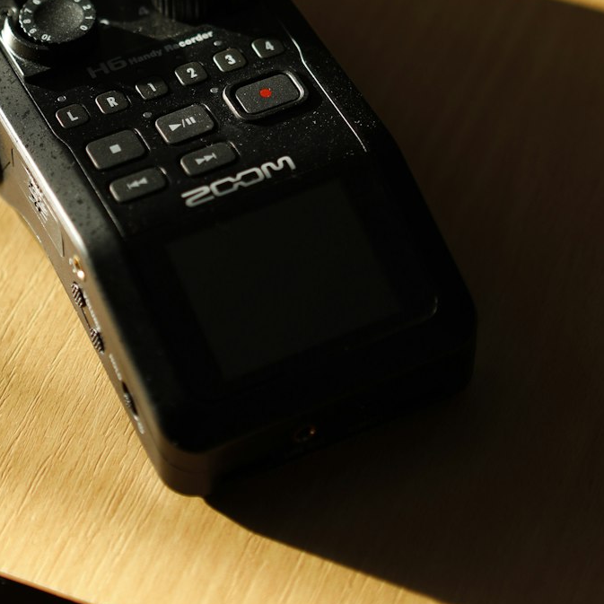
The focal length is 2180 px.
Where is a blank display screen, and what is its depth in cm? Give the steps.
Location: (283, 278)
Opposite edges: (191, 302), (377, 257)
Size in pixels = √((377 − 191)² + (302 − 257)²) = 191 px
Real size ≈ 4.2 cm
Depth = focal length × real size ÷ size in pixels = 2180 × 4.2 ÷ 191 = 47.9 cm
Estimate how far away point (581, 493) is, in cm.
48.3
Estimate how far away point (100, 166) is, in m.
0.485
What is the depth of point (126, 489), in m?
0.492
